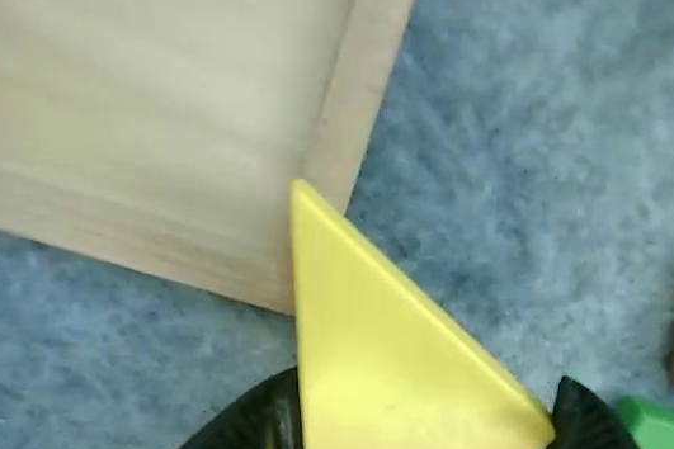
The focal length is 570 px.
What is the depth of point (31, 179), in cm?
11.5
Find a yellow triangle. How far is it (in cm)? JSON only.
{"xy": [418, 422], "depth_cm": 11.0}
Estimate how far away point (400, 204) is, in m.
0.122
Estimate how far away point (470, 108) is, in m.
0.116
